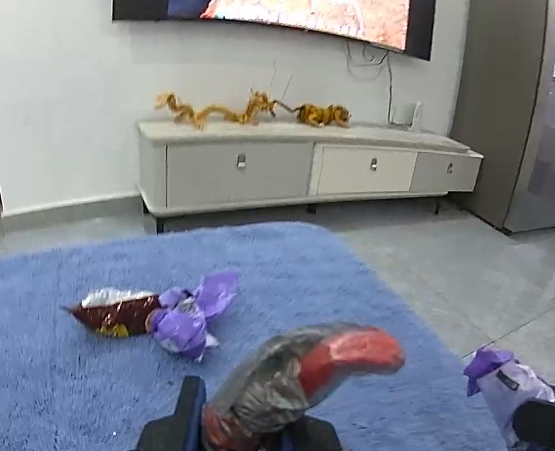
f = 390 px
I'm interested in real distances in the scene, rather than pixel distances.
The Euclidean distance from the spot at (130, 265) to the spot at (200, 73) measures 4.2 ft.
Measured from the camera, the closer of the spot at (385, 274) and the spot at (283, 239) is the spot at (283, 239).
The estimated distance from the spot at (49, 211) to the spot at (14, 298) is 4.3 ft.
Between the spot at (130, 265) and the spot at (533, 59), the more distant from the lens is the spot at (533, 59).
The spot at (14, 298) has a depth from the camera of 1.1 ft.
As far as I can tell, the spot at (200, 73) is 4.9 ft from the camera.
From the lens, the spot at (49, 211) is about 4.7 ft away.
